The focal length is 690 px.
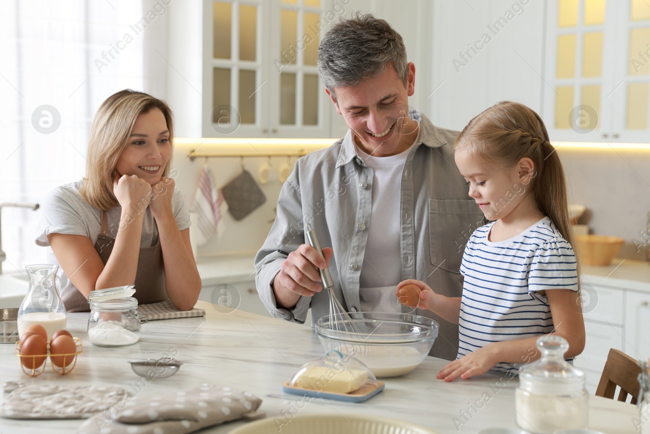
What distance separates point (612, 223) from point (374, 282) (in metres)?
2.23

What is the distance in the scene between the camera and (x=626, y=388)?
4.01ft

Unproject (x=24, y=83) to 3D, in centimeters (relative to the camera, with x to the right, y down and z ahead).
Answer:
(-126, -56, 287)

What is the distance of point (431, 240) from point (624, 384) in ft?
1.86

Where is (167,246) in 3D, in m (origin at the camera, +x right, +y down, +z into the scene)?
(-0.43, 0.08, 1.89)

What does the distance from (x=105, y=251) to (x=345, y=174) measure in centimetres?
68

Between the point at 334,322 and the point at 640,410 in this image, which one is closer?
the point at 640,410

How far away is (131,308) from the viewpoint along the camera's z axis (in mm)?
1416

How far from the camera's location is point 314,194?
1735 millimetres

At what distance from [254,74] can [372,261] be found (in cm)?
181

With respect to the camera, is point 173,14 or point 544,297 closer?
point 544,297

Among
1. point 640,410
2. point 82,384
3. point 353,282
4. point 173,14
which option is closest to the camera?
point 640,410

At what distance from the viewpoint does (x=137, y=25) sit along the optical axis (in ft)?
10.5

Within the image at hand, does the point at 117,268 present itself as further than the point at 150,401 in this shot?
Yes

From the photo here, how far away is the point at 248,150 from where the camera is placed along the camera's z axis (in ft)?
11.9

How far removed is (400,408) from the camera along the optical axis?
1.06m

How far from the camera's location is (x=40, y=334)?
4.03 feet

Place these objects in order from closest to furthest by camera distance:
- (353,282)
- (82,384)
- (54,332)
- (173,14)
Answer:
(82,384), (54,332), (353,282), (173,14)

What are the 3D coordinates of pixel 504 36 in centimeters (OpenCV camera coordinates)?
(90, -90, 348)

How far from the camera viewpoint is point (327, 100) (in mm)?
3531

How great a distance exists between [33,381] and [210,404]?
37 cm

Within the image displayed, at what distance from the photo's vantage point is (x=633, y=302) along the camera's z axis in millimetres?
2892

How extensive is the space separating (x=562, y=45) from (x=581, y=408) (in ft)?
8.81
